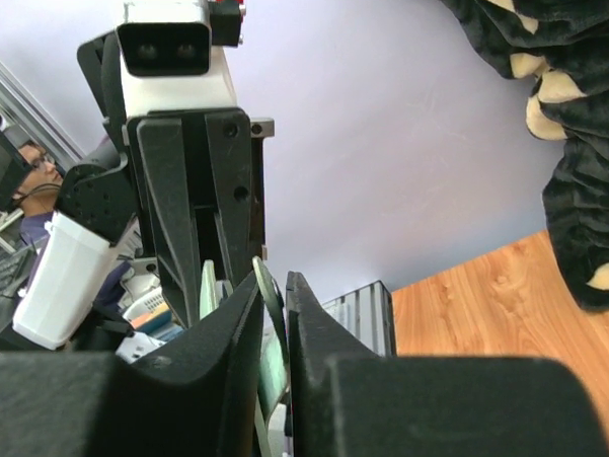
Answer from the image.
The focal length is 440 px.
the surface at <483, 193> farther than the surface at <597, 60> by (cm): 25.2
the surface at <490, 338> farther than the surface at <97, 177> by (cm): 23.6
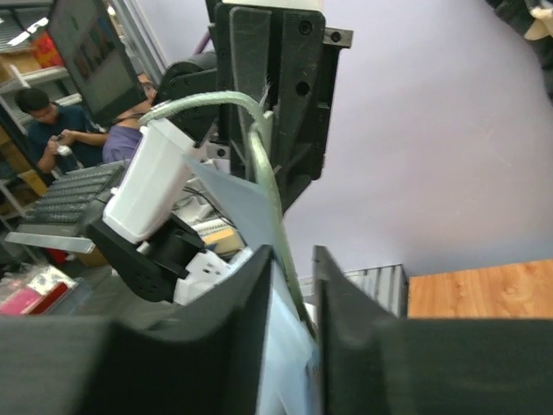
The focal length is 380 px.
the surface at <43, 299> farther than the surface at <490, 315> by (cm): 256.3
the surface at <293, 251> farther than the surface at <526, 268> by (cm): 22.3
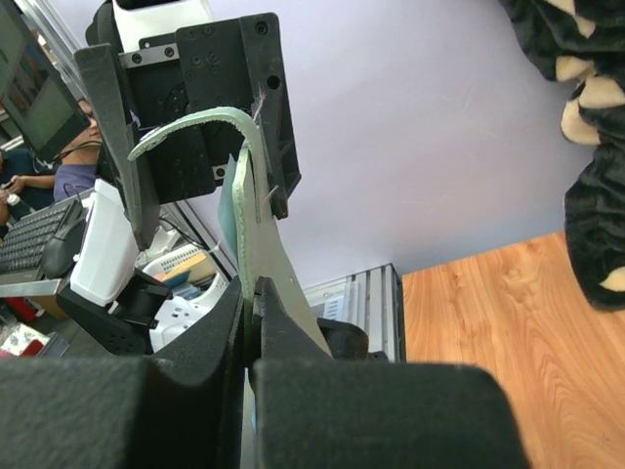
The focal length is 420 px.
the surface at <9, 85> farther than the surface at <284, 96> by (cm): 37.1
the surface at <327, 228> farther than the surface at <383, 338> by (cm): 11.4
